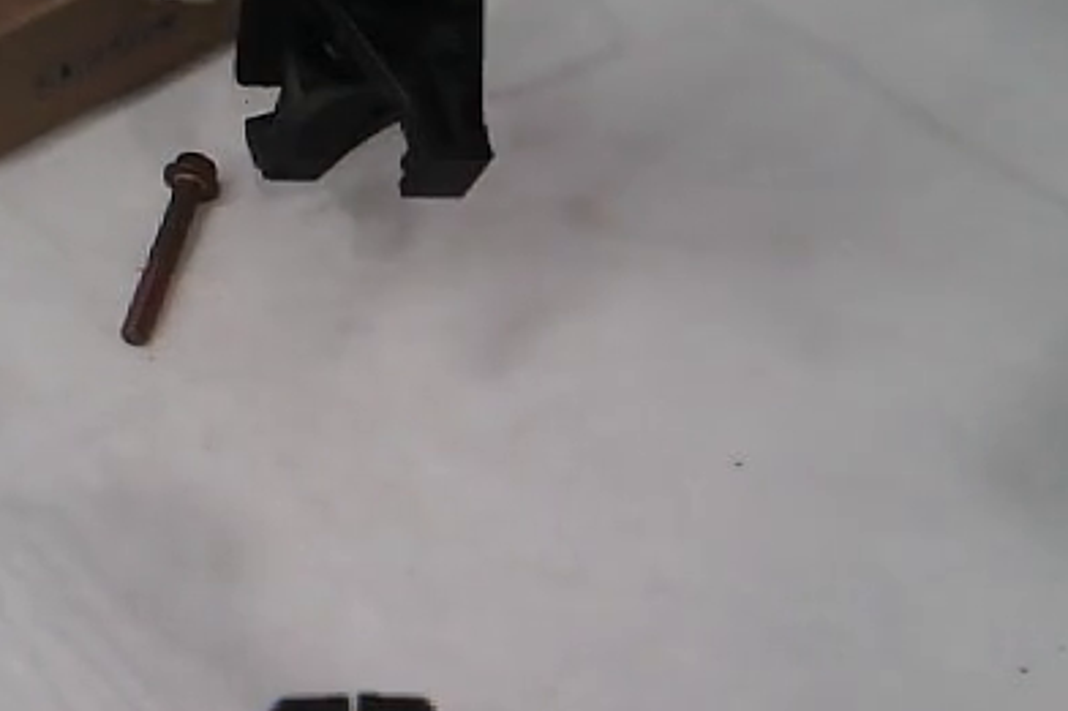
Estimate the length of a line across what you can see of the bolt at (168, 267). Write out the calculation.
Real size ≈ 6.8 cm
Endpoints: (148, 341), (199, 154)
Apparent size = √((199 − 148)² + (341 − 154)²) = 194 px
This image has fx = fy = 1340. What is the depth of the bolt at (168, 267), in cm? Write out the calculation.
Depth = focal length × real size ÷ apparent size = 1340 × 6.8 ÷ 194 = 47.0 cm
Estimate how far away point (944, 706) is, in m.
0.378
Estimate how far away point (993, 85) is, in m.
0.484
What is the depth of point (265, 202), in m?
0.459
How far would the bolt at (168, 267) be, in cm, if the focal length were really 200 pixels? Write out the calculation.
Depth = focal length × real size ÷ apparent size = 200 × 6.8 ÷ 194 = 7.0 cm
